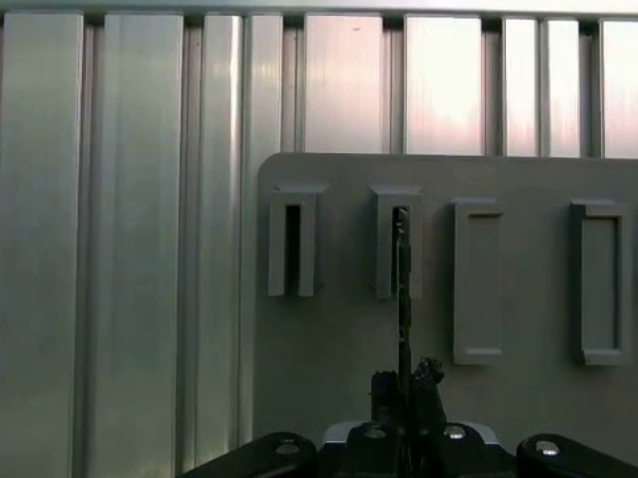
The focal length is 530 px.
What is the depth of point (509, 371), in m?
0.198
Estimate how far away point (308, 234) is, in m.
0.176
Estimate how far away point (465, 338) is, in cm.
18.7
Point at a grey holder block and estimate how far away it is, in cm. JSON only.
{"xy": [601, 223], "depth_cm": 19.2}
